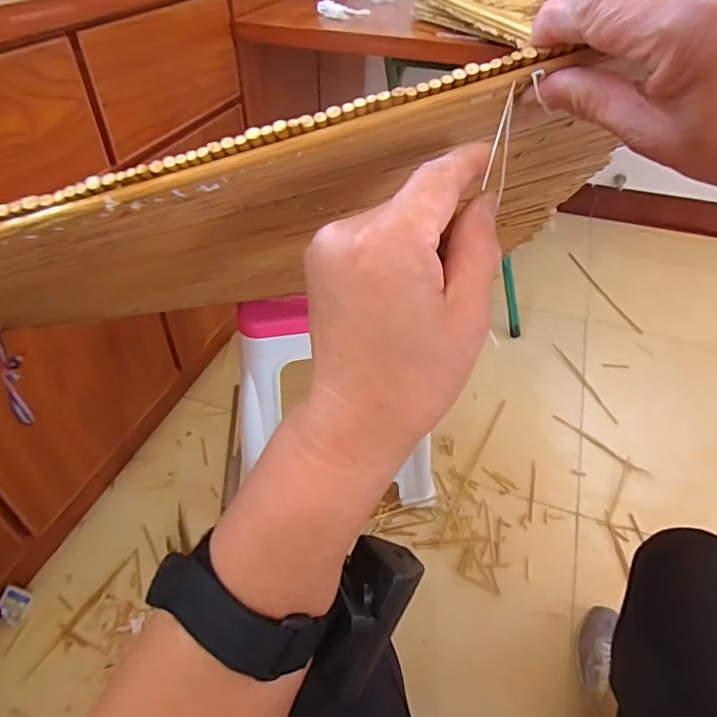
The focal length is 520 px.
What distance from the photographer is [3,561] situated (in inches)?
30.84

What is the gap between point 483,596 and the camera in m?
0.87

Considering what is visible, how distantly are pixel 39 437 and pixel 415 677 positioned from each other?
0.65m

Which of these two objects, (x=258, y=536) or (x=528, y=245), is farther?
(x=528, y=245)

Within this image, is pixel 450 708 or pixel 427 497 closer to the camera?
pixel 450 708

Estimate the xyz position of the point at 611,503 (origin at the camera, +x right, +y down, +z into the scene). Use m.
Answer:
(0.468, 0.262, 0.969)

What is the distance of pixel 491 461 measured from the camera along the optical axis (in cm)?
103.3

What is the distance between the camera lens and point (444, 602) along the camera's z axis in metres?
0.87

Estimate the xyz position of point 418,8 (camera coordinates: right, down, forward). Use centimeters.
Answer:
(11.1, -64.4, 88.9)

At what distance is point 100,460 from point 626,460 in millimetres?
964

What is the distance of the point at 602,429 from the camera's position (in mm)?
1078

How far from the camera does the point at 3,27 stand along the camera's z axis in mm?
584

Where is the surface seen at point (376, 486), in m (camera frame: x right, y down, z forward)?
(0.008, 0.048, 0.205)

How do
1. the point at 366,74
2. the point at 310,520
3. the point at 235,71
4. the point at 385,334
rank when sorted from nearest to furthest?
the point at 385,334, the point at 310,520, the point at 235,71, the point at 366,74

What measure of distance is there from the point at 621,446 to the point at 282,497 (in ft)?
3.32

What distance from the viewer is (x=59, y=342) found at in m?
0.77

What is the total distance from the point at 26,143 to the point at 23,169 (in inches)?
1.29

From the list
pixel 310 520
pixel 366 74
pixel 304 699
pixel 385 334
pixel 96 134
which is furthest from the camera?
pixel 366 74

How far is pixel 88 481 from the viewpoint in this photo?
91.1 centimetres

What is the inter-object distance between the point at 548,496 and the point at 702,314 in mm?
692

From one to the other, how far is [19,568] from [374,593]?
786mm

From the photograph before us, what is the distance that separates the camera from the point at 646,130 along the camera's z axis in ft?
0.59

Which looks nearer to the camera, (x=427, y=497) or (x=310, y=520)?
(x=310, y=520)
